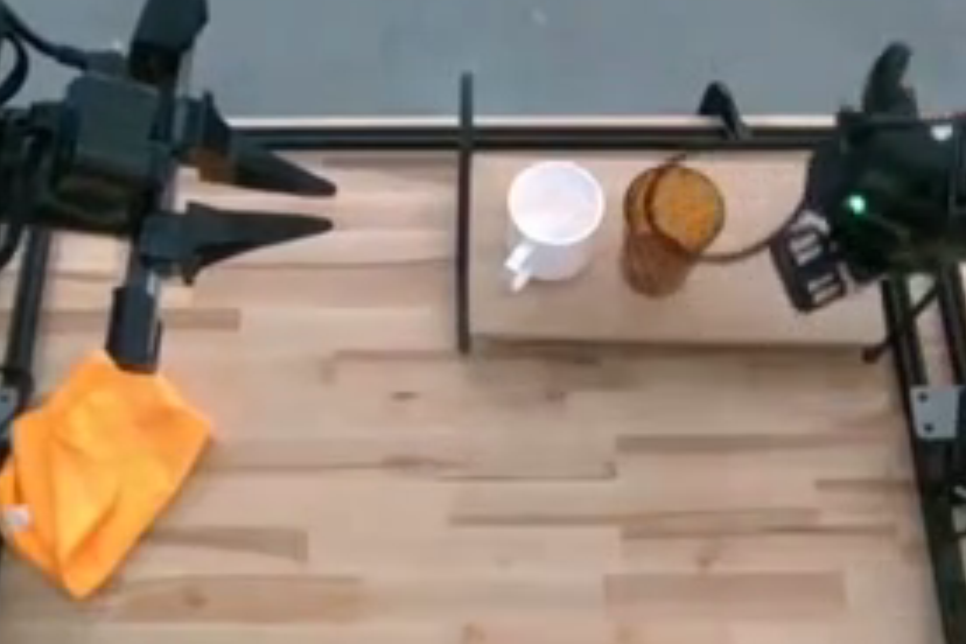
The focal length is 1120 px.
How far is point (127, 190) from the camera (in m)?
0.478
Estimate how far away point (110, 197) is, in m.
0.489
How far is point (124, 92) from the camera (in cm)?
47.0
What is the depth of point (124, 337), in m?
0.497
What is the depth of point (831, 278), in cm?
75.4
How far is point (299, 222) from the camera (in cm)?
54.5
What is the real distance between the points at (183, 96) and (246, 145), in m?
0.040
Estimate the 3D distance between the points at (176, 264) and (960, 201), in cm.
43.1
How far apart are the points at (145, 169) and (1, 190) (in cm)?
8.7
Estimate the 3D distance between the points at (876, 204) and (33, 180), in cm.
46.2
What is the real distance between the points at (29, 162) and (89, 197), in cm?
4.1
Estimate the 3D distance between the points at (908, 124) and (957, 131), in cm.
9.4
